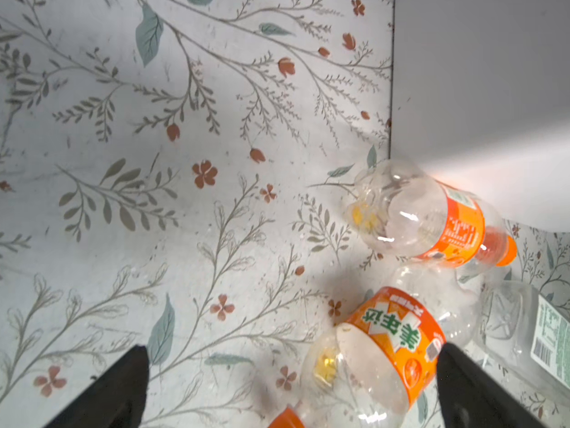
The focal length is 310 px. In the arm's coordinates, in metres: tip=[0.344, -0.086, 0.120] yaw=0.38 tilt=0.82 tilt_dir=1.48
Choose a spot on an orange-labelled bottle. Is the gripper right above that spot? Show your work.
Orange-labelled bottle: pixel (379, 363)
Spot straight below the gripper: (212, 319)
Gap right in the image: about 0.081 m
Gap up in the image: about -0.021 m
Image right, in the arm's axes = (cos(yaw), sin(yaw)) = (cos(0.38), sin(0.38)) = (0.929, 0.371)
Image up, in the arm's axes = (-sin(yaw), cos(yaw)) = (-0.371, 0.929)
Move = gap right * image right + gap up * image up = 0.081 * (0.929, 0.371) + (-0.021) * (-0.371, 0.929) = (0.083, 0.011) m
Target = tip + move = (0.344, -0.086) + (0.083, 0.011) = (0.427, -0.075) m
Length of the move = sqrt(0.083^2 + 0.011^2) = 0.084 m
Lined up (within 0.02 m)? 0.084 >= 0.02, so no
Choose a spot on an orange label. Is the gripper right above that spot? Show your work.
Orange label: pixel (388, 339)
Spot straight below the gripper: (212, 319)
Gap right in the image: about 0.090 m
Gap up in the image: about -0.010 m
Image right, in the arm's axes = (cos(yaw), sin(yaw)) = (cos(0.38), sin(0.38)) = (0.929, 0.371)
Image up, in the arm's axes = (-sin(yaw), cos(yaw)) = (-0.371, 0.929)
Move = gap right * image right + gap up * image up = 0.090 * (0.929, 0.371) + (-0.010) * (-0.371, 0.929) = (0.087, 0.024) m
Target = tip + move = (0.344, -0.086) + (0.087, 0.024) = (0.431, -0.062) m
Length of the move = sqrt(0.087^2 + 0.024^2) = 0.090 m
Lined up (within 0.02 m)? 0.090 >= 0.02, so no
